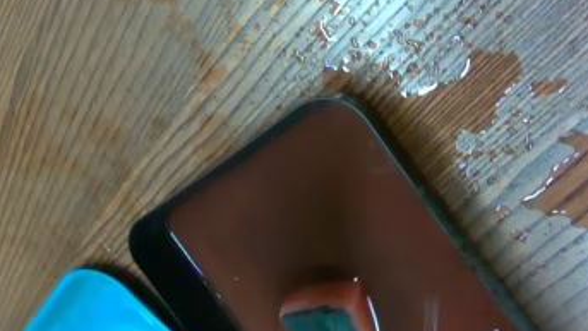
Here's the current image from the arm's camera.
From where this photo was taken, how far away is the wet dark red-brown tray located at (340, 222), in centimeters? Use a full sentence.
Along the camera's viewing axis, the wet dark red-brown tray located at (340, 222) is 35.2 cm out.

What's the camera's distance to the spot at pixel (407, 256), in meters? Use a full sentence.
The z-distance from the camera to the spot at pixel (407, 256) is 0.347 m.

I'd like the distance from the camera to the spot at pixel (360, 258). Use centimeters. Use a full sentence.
The spot at pixel (360, 258) is at a depth of 35.6 cm.

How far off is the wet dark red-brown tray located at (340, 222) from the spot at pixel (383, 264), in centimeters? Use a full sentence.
Between the spot at pixel (383, 264) and the wet dark red-brown tray located at (340, 222), the distance is 3.6 cm.

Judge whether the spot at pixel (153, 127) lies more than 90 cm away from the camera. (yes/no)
No.

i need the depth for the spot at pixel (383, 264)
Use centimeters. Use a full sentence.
The range from the camera to the spot at pixel (383, 264) is 35.3 cm.

